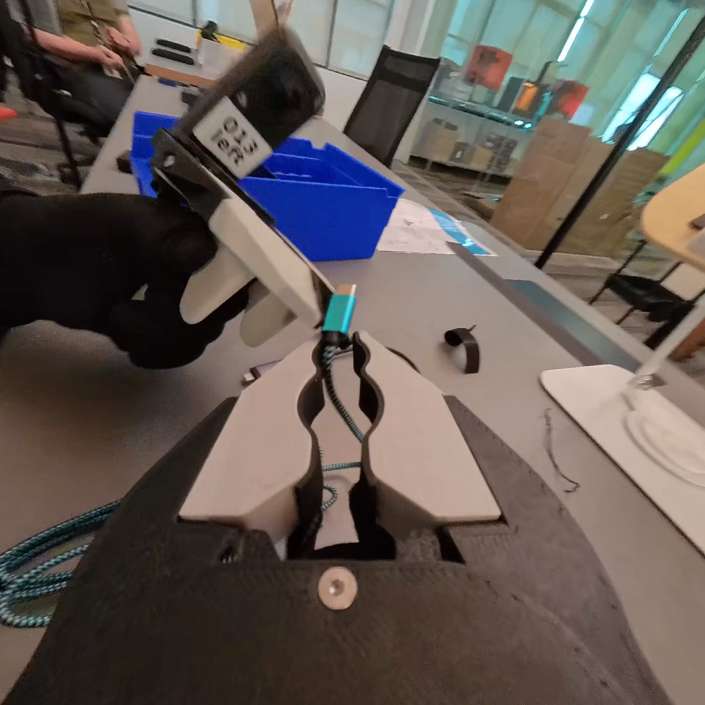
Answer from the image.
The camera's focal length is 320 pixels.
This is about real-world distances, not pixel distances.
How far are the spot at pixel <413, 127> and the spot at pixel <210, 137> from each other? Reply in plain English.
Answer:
Approximately 5493 millimeters.
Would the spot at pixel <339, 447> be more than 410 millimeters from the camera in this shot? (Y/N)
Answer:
N.
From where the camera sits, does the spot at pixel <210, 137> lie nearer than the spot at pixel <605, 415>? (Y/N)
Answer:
Y.
